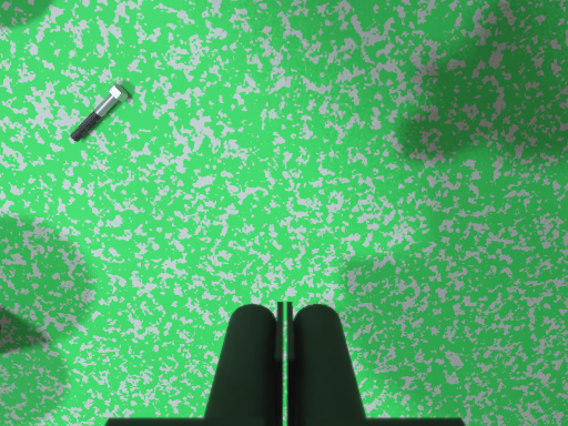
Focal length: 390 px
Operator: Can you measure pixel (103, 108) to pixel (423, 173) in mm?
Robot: The Euclidean distance from pixel (103, 108) to pixel (423, 173) measures 166 millimeters.
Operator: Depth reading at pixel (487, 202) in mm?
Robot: The distance between the lens and pixel (487, 202) is 216 millimeters.
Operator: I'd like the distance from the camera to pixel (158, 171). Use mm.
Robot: By my estimate, pixel (158, 171) is 207 millimeters from the camera.
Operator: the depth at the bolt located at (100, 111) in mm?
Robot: The distance between the lens and the bolt located at (100, 111) is 192 millimeters.
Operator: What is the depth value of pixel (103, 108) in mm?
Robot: Seen from the camera, pixel (103, 108) lies at a depth of 191 millimeters.
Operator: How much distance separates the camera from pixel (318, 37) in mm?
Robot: Looking through the camera, pixel (318, 37) is about 190 millimeters away.
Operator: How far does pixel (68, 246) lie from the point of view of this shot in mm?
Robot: From the lens, pixel (68, 246) is about 217 millimeters away.
